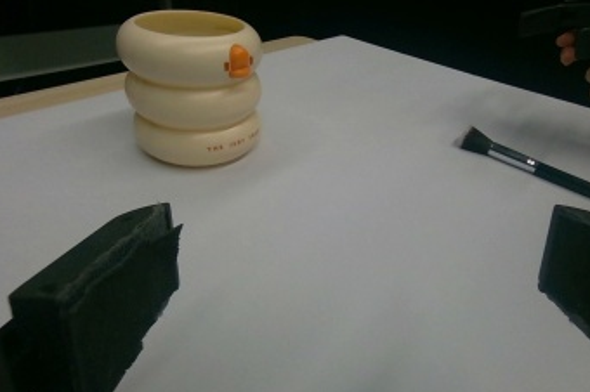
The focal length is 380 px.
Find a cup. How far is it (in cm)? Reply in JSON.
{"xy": [190, 51], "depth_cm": 24.7}
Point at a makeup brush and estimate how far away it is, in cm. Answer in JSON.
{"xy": [474, 141], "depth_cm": 37.9}
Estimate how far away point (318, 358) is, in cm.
18.7
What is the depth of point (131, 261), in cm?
6.7
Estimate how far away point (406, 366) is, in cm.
18.9
